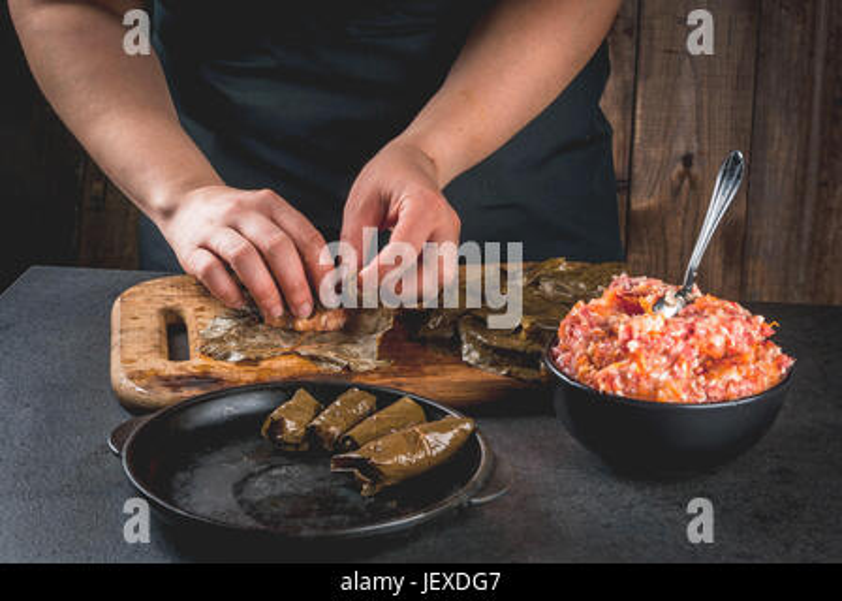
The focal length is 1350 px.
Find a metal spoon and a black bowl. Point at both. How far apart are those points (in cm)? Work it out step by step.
Metal spoon: at (707, 230), depth ~ 95.2 cm
Black bowl: at (662, 425), depth ~ 83.6 cm
Offset across the image ~ 13.8 cm
Depth offset = 95.2 - 83.6 = 11.6 cm
Straight-line distance = sqrt(offset across the image**2 + depth offset**2) = sqrt(13.8**2 + 11.6**2) = 18.0 cm
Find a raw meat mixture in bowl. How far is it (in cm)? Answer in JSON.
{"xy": [668, 346], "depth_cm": 85.5}
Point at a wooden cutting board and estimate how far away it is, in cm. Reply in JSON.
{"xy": [209, 374], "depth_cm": 104.4}
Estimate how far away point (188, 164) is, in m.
1.187
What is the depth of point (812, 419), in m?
0.993
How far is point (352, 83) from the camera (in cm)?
131.7
